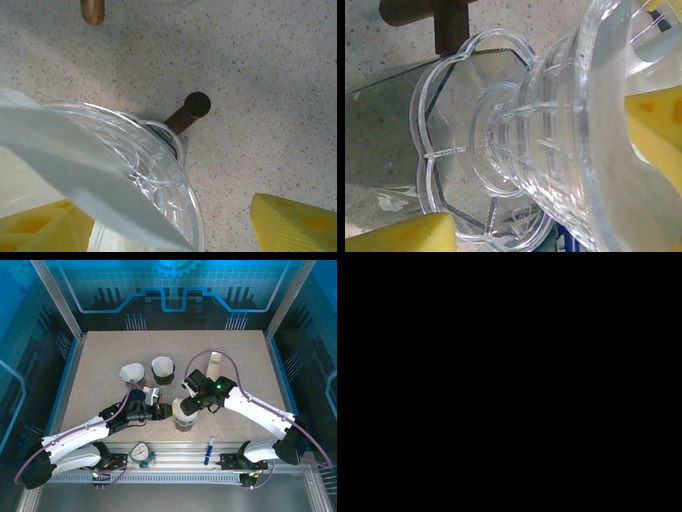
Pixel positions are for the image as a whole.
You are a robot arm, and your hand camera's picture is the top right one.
Query: How far are the gripper fingertips from the white coffee filter near (636, 188)? [millimetres] Just the number.
Result: 22
